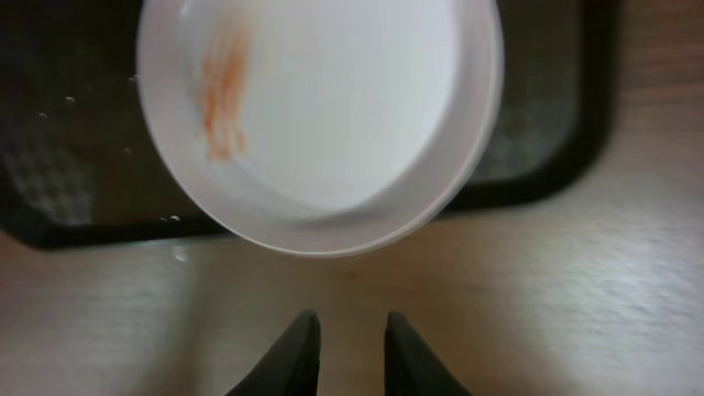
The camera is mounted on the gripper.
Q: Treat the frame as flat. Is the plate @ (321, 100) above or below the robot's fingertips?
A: In the frame, the plate @ (321, 100) is above the robot's fingertips.
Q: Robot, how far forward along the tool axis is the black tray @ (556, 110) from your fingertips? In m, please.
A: The black tray @ (556, 110) is 0.123m ahead.
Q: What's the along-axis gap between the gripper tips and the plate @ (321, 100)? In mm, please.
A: 143mm in the pointing direction.
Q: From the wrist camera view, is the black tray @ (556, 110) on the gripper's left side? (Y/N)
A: N.
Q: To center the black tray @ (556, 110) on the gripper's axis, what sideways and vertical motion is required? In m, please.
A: Go 0.112m right and 0.034m up.
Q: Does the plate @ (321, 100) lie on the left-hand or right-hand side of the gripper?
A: Left!
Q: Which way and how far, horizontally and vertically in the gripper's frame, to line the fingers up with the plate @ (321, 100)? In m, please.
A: Go 0.017m left and 0.035m up.
